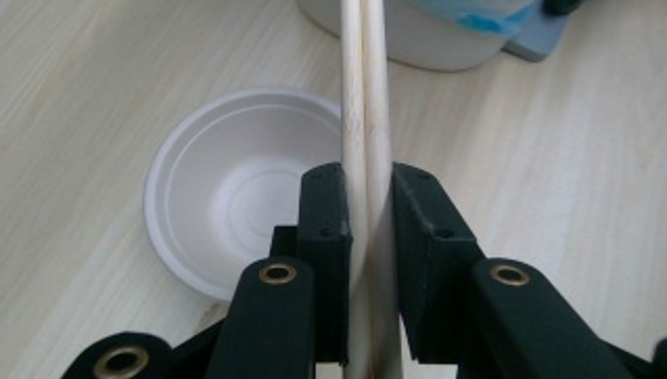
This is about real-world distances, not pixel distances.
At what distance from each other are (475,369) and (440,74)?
0.29 metres

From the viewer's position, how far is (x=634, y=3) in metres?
0.36

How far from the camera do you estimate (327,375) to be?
0.841 ft

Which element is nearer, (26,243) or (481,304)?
(481,304)

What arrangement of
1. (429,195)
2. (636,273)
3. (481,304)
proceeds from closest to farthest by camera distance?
(481,304) < (429,195) < (636,273)

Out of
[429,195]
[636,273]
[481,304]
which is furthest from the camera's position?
[636,273]

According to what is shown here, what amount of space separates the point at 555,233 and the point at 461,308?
0.784 feet

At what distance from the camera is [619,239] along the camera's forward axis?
0.925ft

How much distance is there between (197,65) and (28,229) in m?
0.16

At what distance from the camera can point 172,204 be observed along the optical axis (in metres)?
0.26

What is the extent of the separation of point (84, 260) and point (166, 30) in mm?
192

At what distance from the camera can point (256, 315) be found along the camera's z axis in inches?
2.40

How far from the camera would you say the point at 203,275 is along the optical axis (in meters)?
0.24

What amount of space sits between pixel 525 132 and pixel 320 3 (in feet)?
0.57

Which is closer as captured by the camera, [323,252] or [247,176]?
[323,252]

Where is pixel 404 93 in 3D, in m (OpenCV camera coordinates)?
(0.052, -0.070, 0.330)

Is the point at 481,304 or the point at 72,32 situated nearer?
the point at 481,304

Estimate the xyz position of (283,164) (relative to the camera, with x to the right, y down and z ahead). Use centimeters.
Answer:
(-3.4, -1.7, 30.5)

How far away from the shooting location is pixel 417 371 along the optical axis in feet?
0.84

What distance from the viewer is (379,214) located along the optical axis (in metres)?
0.09

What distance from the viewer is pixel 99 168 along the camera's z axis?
313 mm

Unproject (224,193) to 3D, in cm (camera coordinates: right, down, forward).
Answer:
(-7.2, 0.3, 29.8)

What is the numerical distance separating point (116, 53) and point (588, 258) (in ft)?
1.21
